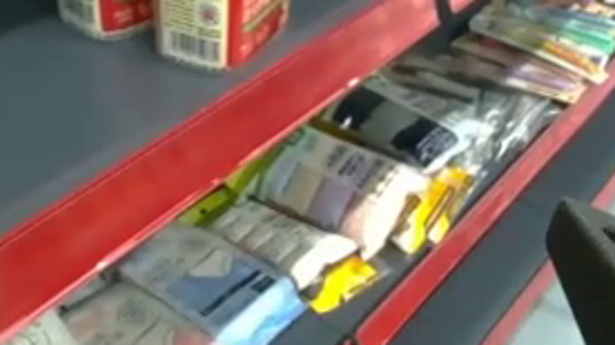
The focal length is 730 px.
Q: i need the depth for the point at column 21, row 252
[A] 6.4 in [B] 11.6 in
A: [B] 11.6 in
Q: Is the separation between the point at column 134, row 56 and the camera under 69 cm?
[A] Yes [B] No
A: [A] Yes
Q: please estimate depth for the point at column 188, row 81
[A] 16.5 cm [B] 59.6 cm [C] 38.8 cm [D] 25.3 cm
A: [C] 38.8 cm
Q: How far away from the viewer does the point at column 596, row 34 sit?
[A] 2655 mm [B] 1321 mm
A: [B] 1321 mm
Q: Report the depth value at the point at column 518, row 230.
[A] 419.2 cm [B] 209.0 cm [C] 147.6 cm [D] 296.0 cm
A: [C] 147.6 cm
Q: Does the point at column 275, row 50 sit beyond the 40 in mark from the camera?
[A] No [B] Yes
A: [A] No
